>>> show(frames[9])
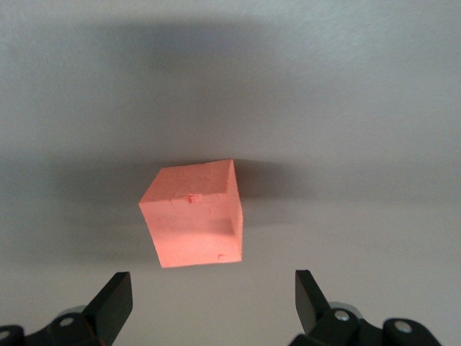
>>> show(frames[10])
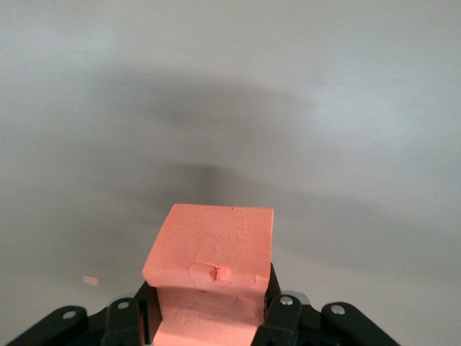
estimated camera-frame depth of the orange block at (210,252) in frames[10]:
12.9 centimeters
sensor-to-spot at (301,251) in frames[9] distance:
28.5 centimeters
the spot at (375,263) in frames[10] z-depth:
28.3 centimeters
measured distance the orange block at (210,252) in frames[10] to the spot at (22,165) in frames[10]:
30.2 centimeters
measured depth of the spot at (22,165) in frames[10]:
31.8 centimeters
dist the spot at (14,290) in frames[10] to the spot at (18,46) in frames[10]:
30.2 centimeters
